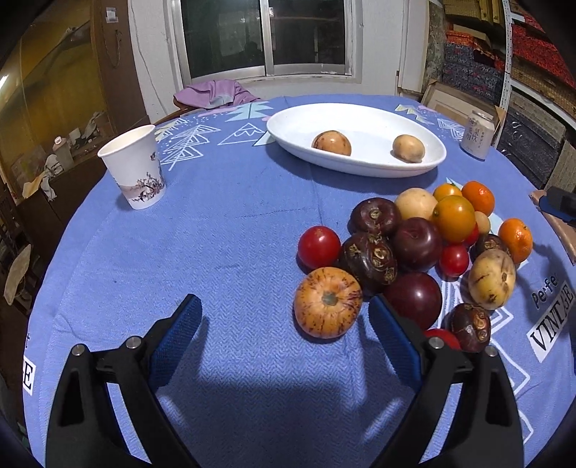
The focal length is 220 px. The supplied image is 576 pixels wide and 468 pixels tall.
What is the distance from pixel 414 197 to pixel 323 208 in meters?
0.08

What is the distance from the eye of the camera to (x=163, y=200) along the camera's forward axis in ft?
0.75

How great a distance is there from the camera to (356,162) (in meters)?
0.19

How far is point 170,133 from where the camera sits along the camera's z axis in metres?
0.39

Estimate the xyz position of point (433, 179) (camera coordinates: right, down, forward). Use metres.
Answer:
(0.193, -0.075, 0.232)

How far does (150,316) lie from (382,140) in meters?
0.36

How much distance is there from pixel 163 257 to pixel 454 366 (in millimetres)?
202

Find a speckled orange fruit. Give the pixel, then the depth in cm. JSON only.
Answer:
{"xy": [327, 302], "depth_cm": 11.1}

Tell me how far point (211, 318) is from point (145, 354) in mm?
72

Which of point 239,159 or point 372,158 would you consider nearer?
point 372,158

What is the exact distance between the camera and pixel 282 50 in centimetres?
102.9

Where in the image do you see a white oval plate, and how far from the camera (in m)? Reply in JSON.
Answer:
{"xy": [360, 119], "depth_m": 0.344}

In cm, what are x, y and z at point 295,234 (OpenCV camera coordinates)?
(0.8, -0.2, 18.0)

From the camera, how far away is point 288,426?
0.09 m

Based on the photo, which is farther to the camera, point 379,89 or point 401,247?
point 379,89

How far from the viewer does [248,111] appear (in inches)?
16.81

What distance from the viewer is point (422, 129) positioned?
0.915 ft

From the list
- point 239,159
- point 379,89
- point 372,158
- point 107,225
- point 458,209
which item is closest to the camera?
point 458,209

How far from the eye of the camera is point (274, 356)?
0.377ft
